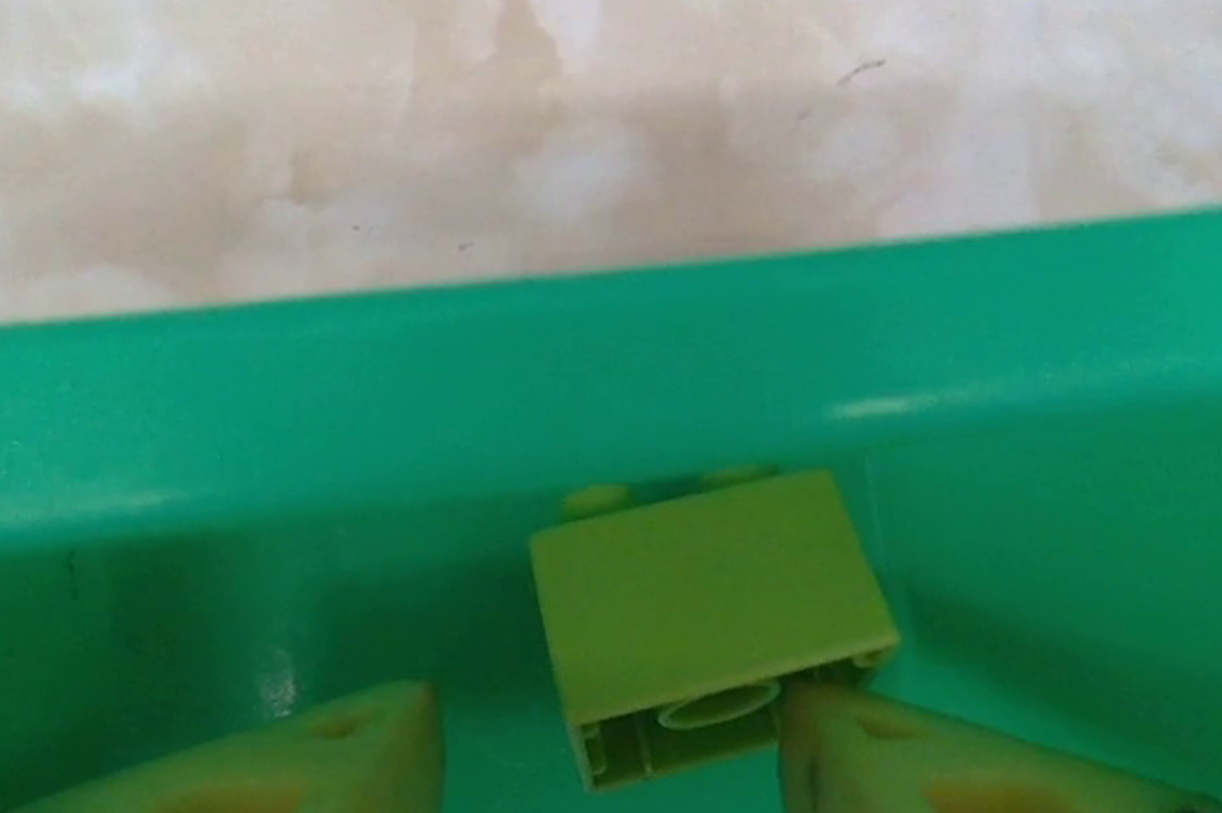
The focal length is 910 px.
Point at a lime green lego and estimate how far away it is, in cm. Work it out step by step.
Pixel: (689, 603)
Edges: (552, 664), (877, 582)
Size in pixels = sqrt((877 - 552)^2 + (664 - 582)^2) = 335 px
Real size ≈ 3.1 cm
Depth = focal length * real size / size in pixels = 910 * 3.1 / 335 = 8.4 cm
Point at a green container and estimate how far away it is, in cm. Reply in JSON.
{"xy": [181, 573], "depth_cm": 10.6}
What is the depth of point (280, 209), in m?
0.118
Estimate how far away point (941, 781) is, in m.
0.069
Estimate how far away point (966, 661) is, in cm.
11.1
